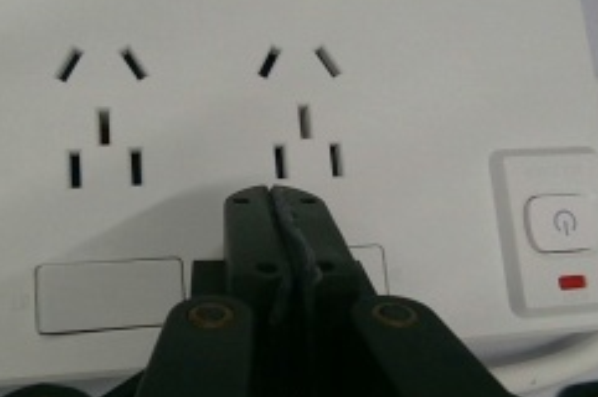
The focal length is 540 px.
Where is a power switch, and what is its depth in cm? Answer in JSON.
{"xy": [559, 214], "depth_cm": 11.9}
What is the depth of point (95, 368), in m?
0.11
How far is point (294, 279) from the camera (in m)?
0.08
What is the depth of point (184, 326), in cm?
7.1
